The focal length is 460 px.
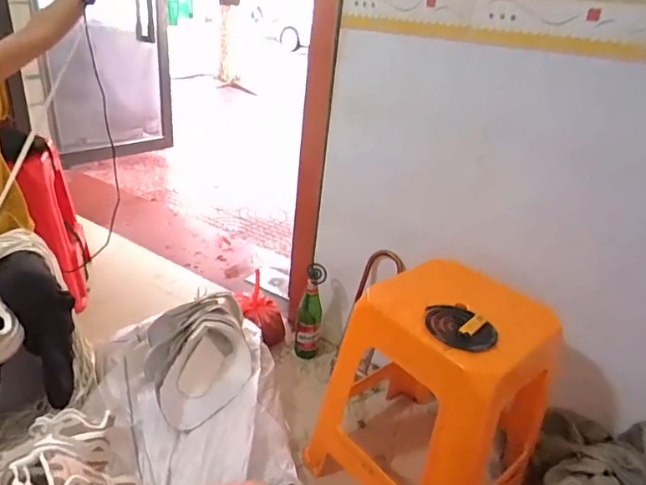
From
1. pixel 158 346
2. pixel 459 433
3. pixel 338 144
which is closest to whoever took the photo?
pixel 459 433

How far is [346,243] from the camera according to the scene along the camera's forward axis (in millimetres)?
1357

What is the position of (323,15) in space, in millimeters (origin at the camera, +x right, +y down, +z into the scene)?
(-1, -551, 1131)

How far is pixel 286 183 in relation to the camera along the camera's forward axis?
2754mm

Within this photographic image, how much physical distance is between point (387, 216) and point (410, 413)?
1.810 ft

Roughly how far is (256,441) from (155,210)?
1.565 meters

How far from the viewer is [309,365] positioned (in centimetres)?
140.8

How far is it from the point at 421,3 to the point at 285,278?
1.049m

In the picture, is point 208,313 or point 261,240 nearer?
point 208,313

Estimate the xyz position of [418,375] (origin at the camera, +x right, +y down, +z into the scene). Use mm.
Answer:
(163, 230, 811)

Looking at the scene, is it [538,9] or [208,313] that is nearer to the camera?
[538,9]

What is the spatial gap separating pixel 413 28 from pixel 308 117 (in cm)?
38.4

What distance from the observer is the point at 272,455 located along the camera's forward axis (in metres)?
1.044

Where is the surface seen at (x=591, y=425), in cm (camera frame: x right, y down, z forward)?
(67.3, 46.0, 121.0)

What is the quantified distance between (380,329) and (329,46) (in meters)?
0.698

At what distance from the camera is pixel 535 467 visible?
1035 mm

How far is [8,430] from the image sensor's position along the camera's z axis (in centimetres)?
105.5

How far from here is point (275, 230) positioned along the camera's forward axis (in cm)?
223.9

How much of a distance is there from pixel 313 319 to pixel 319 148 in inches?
20.05

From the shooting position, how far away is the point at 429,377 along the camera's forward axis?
31.24 inches

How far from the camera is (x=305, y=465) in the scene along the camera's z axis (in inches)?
43.58

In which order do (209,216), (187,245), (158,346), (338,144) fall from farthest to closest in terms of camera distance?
(209,216), (187,245), (338,144), (158,346)
